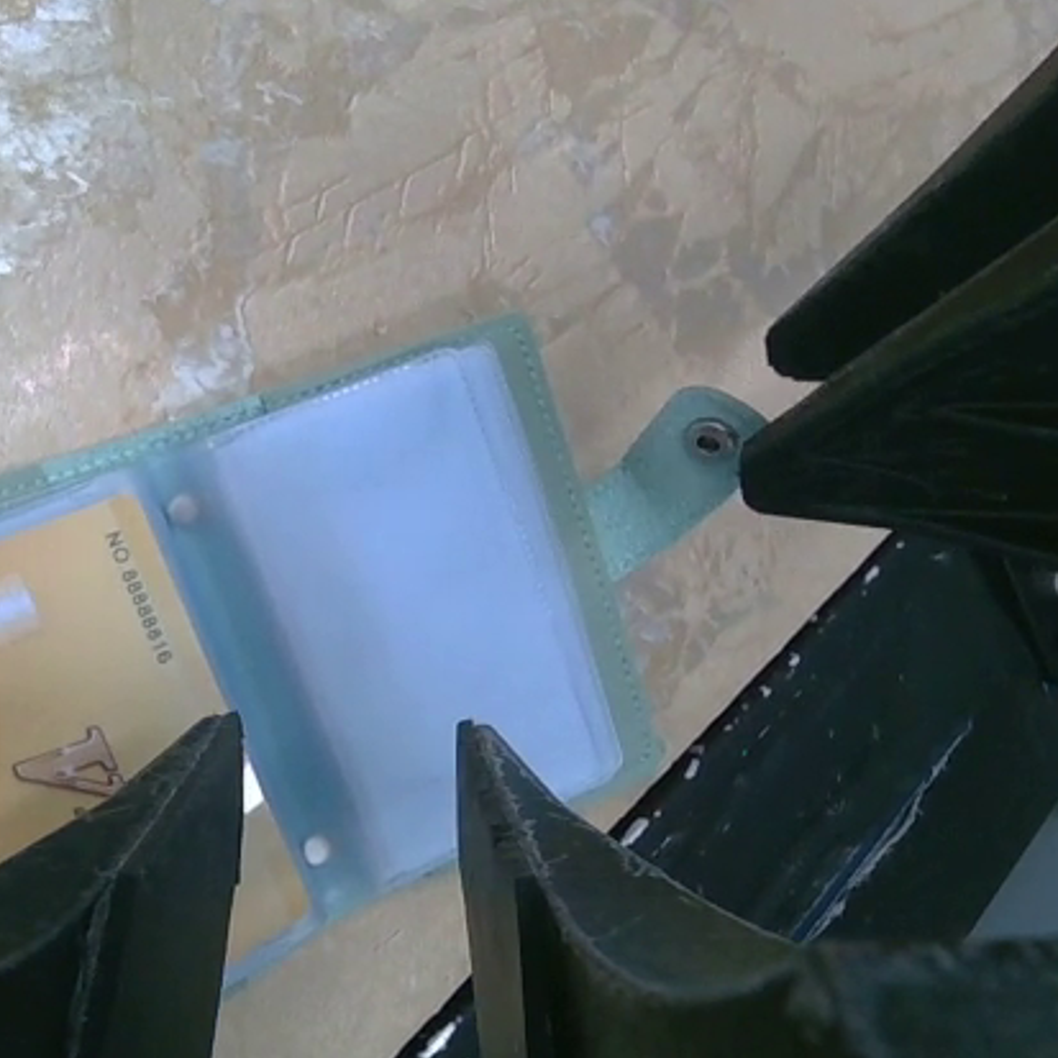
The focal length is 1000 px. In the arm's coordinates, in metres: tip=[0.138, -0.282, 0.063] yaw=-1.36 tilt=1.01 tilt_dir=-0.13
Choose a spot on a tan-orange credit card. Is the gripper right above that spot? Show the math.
Tan-orange credit card: at (21, 672)
Spot straight below the gripper: (231, 725)
Error right in the picture ≈ -0.041 m
Error up in the picture ≈ 0.010 m
Picture right, in the arm's axes = (cos(yaw), sin(yaw)) = (cos(-1.36), sin(-1.36)) = (0.209, -0.978)
Picture up, in the arm's axes = (-sin(yaw), cos(yaw)) = (0.978, 0.209)
Move = error right · picture right + error up · picture up = -0.041 · (0.209, -0.978) + 0.010 · (0.978, 0.209) = (0.001, 0.042) m
Target = tip + move = (0.138, -0.282) + (0.001, 0.042) = (0.139, -0.240) m
Distance to move = √(0.001² + 0.042²) = 0.042 m
Lined up (within 0.02 m)? 0.042 ≥ 0.02, so no
